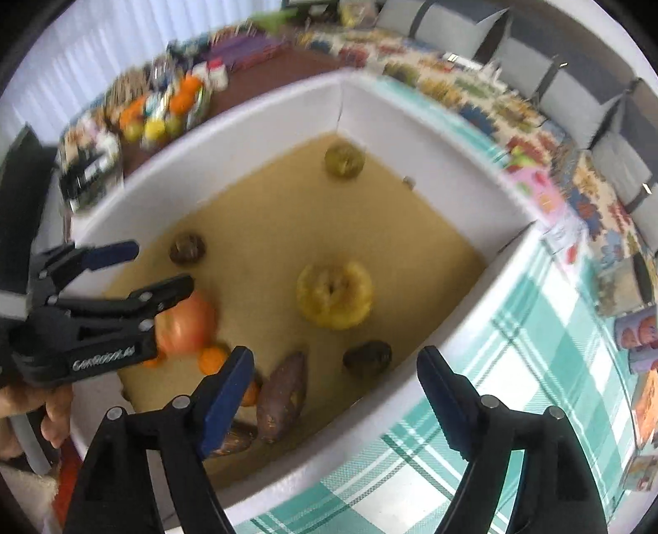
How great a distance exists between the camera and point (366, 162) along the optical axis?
32.0cm

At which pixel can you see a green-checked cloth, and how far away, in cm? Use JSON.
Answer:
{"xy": [517, 370], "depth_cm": 21.7}

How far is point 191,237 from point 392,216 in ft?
0.750

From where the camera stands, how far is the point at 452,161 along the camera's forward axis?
229 millimetres

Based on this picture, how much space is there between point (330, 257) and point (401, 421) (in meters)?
0.180

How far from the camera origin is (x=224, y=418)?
0.238ft

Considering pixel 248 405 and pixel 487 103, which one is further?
pixel 487 103

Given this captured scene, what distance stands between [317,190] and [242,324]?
0.579 ft

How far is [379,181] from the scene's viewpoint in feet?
1.007

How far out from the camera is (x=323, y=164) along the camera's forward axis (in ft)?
1.039

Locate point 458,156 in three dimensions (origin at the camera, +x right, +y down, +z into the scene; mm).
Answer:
(130, -114, 219)

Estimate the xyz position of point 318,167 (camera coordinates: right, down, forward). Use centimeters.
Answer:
(-1.4, -13.0, 31.5)

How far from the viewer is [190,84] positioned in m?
0.432

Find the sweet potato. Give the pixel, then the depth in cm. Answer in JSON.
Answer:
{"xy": [284, 395], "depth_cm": 18.6}

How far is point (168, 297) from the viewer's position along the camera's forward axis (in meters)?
0.136

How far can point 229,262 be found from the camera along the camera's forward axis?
26.2 centimetres

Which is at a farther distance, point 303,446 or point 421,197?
point 421,197

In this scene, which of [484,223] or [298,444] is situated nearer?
[298,444]

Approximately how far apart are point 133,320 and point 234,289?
152mm
